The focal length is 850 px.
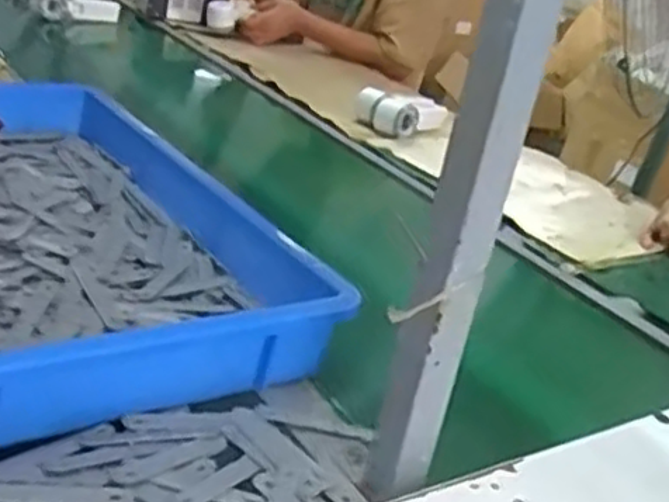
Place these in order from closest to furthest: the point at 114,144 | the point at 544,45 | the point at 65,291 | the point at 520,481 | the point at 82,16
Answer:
the point at 544,45 < the point at 520,481 < the point at 65,291 < the point at 114,144 < the point at 82,16

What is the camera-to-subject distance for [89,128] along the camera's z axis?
1.02m

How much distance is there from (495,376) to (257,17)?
1.04 meters

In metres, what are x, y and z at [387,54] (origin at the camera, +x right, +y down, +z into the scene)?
(0.108, -0.406, 1.736)

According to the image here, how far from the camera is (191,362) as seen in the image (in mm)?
599

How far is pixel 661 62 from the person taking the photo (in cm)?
190.1

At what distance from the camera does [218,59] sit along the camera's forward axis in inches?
61.84

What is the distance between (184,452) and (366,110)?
0.90 metres

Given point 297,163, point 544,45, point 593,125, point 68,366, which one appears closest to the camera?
point 544,45

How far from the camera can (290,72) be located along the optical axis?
1619mm

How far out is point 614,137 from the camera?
260.0cm

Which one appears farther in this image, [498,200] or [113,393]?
[113,393]

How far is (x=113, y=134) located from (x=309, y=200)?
97.6cm

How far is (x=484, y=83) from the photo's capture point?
1.494 ft

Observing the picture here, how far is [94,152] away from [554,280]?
0.55 m

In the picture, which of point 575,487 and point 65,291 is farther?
point 65,291

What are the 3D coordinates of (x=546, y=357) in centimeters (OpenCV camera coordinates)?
(23.2, 11.6, 96.1)

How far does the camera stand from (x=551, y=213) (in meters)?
1.15

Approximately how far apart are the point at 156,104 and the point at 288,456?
1.51 metres

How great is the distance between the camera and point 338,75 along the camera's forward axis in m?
1.59

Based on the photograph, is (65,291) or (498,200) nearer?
(498,200)

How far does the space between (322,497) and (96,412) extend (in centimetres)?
16.2

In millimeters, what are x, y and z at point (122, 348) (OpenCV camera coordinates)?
(-137, 63, 547)
